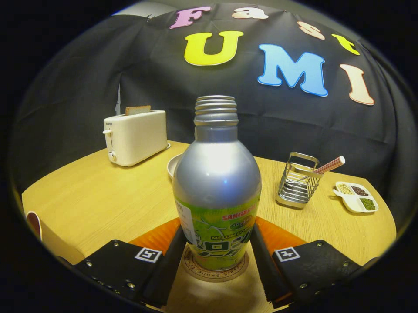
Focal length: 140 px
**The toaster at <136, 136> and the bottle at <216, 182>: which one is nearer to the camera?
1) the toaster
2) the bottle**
2) the bottle

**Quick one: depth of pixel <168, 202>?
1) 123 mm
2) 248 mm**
2) 248 mm

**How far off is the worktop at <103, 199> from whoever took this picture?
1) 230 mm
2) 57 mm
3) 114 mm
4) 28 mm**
1) 230 mm

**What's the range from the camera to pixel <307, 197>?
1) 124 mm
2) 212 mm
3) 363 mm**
2) 212 mm

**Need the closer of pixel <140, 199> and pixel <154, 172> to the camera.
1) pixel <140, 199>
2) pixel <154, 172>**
1) pixel <140, 199>

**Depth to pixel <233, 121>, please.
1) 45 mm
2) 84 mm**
2) 84 mm

